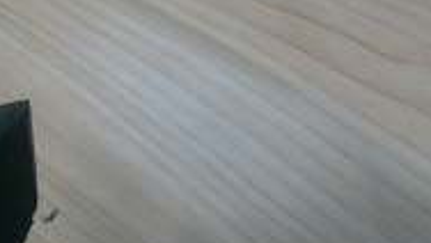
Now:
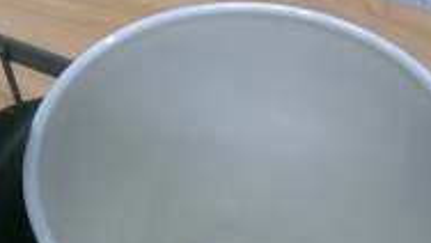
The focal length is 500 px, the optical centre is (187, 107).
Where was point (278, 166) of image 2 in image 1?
out of view
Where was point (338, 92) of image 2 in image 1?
out of view
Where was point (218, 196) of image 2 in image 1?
out of view
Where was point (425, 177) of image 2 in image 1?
out of view
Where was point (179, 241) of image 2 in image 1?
out of view
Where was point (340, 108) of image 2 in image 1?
out of view
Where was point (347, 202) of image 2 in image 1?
out of view
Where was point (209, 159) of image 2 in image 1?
out of view
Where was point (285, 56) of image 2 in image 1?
out of view
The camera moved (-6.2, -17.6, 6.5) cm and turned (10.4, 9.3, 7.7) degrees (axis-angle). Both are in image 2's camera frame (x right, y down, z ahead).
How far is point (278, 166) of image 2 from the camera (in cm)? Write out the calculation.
Same point in image 1: out of view, so can't triangulate
Depth ~ 11.9 cm
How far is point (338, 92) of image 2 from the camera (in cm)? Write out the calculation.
Same point in image 1: out of view, so can't triangulate
Depth ~ 9.7 cm
